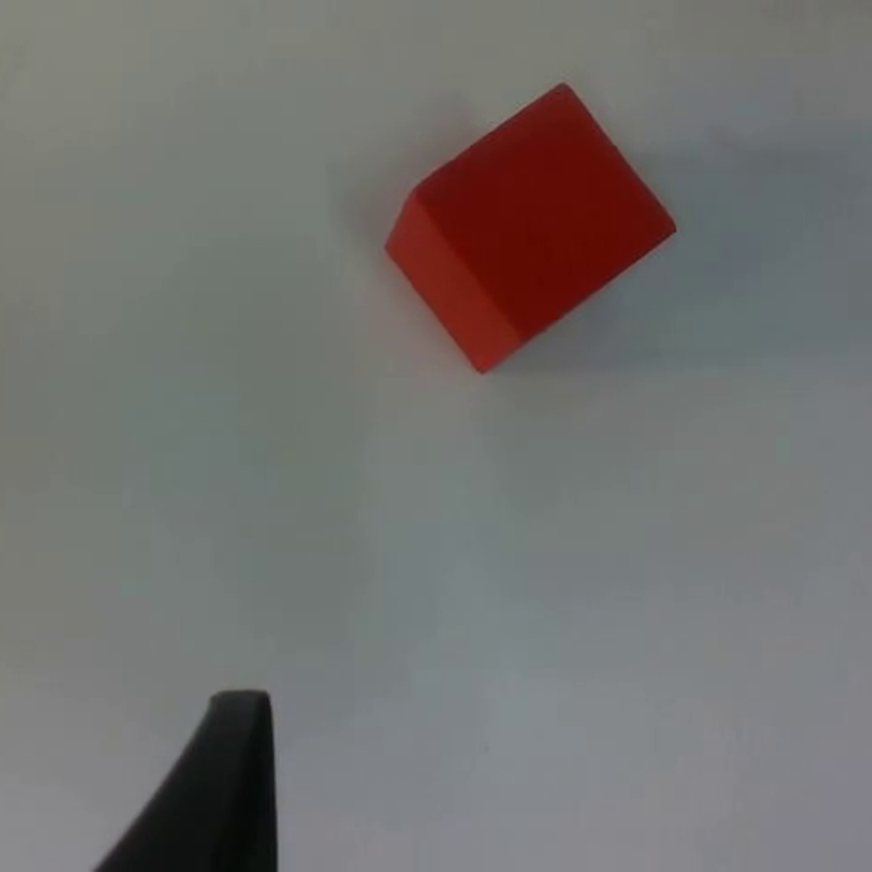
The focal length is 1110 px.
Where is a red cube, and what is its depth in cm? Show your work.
Pixel: (540, 213)
Opposite edges: (426, 299), (620, 152)
Size in the image = √((620 − 426)² + (299 − 152)²) = 243 px
Real size ≈ 6.4 cm
Distance from the camera = focal length × real size / size in the image = 1110 × 6.4 / 243 = 29.2 cm
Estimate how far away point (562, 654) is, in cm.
31.5
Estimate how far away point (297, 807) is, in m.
0.30
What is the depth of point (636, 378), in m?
0.33
